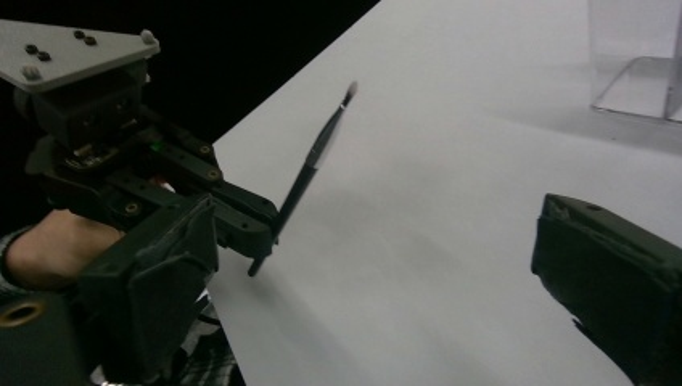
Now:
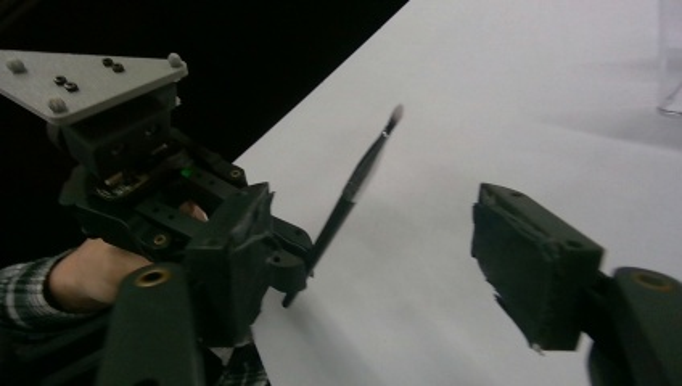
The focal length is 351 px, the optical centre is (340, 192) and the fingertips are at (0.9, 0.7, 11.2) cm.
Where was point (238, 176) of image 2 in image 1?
[208, 152]
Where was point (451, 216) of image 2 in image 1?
[411, 201]
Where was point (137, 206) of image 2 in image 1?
[107, 177]
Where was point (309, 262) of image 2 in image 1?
[274, 230]
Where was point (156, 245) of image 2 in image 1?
[128, 213]
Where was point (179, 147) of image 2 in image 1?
[148, 123]
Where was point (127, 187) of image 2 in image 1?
[97, 158]
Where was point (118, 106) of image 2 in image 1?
[90, 78]
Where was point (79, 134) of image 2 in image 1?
[51, 103]
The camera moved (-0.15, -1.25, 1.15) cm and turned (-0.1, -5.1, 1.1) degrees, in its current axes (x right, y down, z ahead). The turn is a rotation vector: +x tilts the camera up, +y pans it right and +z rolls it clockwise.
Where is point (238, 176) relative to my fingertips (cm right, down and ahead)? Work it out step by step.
Same point in image 1: (208, 152)
Lens distortion: small
With the camera's turn undone = (208, 152) rotated by (0.1, 5.1, -1.1) degrees = (242, 155)
Parallax in y = 155 - 176 = -21 px
Pixels from centre = 155 - 192 = -37 px
Depth = (focal length × move down - pixels from centre × move ahead) / parallax = (351 × (-1.25) - (-37) × 1.15) / (-21) = (-438.75 - (-42.55)) / (-21) = -396.2 / (-21) = 18.9 cm
Right of the camera = (x - centre x) × depth / focal length = (238 - 340) × 18.9 / 351 = -5.5 cm
Down from the camera = (y - centre y) × depth / focal length = (176 - 192) × 18.9 / 351 = -0.9 cm
From the fingertips = (right, down, depth) - fingertips = (-5.5, -0.9, 18.9) - (0.9, 0.7, 11.2) = (-6.4, -1.6, 7.7) cm
Between the fingers? no
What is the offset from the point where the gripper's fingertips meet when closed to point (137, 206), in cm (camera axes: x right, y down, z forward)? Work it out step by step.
Same point in image 1: (107, 177)
Lens distortion: small
With the camera's turn undone = (107, 177) rotated by (0.1, 5.1, -1.1) degrees = (149, 181)
Parallax in y = 181 - 206 = -25 px
Pixels from centre = 181 - 192 = -11 px
Depth = (focal length × move down - pixels from centre × move ahead) / parallax = (351 × (-1.25) - (-11) × 1.15) / (-25) = (-438.75 - (-12.65)) / (-25) = -426.1 / (-25) = 17.0 cm
Right of the camera = (x - centre x) × depth / focal length = (137 - 340) × 17.0 / 351 = -9.8 cm
Down from the camera = (y - centre y) × depth / focal length = (206 - 192) × 17.0 / 351 = 0.7 cm
From the fingertips = (right, down, depth) - fingertips = (-9.8, 0.7, 17.0) - (0.9, 0.7, 11.2) = (-10.7, 0.0, 5.8) cm
Between the fingers? no
